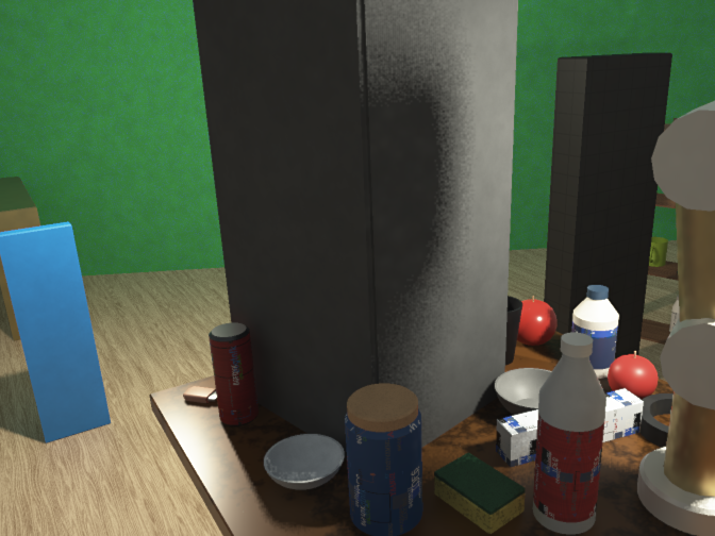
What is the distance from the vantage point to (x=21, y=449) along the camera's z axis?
2024 mm

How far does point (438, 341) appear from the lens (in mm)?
789

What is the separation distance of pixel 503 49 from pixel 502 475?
0.49m

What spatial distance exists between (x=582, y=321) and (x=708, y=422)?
32.2 cm

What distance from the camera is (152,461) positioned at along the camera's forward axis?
6.326ft

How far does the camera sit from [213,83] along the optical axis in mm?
805

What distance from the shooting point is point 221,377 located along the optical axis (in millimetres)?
856

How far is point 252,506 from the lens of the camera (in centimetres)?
72.7

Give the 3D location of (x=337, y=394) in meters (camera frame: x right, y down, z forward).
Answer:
(-0.024, 0.153, 0.781)

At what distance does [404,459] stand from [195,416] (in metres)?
0.39

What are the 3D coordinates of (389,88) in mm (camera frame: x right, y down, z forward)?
(33, -179, 641)

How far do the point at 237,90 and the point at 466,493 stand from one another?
1.730ft

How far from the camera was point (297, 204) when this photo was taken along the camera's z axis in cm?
74.2

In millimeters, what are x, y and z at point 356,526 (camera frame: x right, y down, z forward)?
(0, 273, 677)

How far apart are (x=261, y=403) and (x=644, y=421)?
0.52 m

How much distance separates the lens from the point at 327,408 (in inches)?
31.76

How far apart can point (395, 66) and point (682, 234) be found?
1.056ft

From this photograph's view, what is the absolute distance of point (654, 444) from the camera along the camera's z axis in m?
0.79
